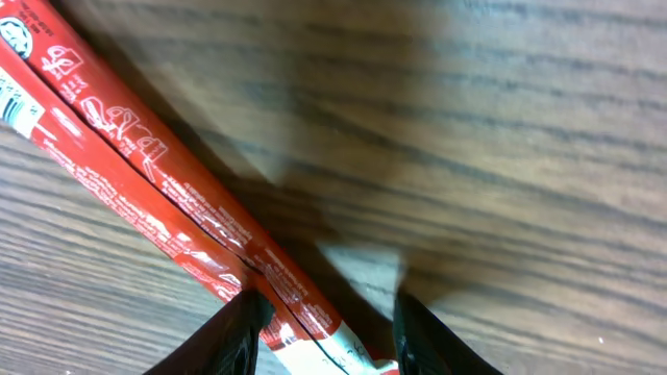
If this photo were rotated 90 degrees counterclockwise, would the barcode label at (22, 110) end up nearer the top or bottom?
Bottom.

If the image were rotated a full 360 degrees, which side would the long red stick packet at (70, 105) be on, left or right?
Left.

